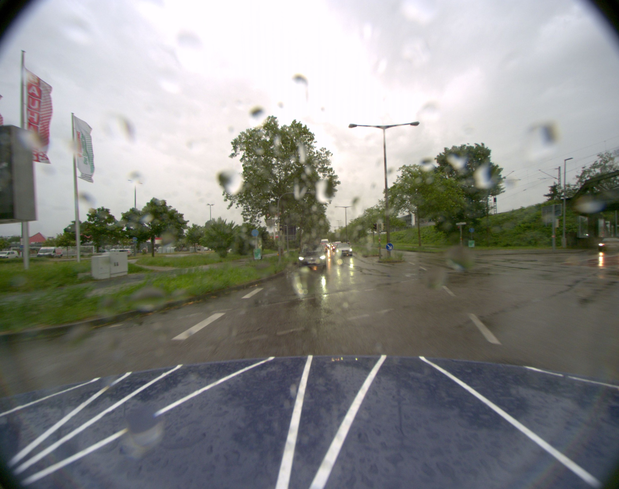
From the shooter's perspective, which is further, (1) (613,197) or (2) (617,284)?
(1) (613,197)

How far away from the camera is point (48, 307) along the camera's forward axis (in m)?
5.02

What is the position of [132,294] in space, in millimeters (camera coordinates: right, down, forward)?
(-5477, 1473, 6688)

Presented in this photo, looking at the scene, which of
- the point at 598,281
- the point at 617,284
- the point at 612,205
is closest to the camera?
the point at 617,284

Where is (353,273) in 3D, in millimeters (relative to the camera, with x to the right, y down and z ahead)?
(2289, 1443, 11577)

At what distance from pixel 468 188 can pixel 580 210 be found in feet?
46.1

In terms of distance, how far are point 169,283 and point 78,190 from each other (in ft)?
54.6

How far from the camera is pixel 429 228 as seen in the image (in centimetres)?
6282

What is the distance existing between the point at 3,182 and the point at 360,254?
77.2ft

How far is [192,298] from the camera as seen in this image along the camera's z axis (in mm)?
6515

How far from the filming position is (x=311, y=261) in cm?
1348

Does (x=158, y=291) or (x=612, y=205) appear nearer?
(x=158, y=291)

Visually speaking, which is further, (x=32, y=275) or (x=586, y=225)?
(x=586, y=225)

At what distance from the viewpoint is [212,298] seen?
7.01 meters

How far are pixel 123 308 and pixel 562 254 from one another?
105 ft

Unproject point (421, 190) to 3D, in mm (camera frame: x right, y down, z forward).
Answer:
(17436, -8920, 34162)

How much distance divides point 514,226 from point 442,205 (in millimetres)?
13830

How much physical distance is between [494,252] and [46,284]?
1374 inches

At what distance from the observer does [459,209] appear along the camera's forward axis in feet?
97.9

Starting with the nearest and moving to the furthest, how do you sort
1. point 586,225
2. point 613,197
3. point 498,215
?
point 613,197, point 586,225, point 498,215

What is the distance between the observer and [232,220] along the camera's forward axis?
2679cm

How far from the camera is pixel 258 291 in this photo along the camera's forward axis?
8217 millimetres

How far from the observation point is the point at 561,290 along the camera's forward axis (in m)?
6.81
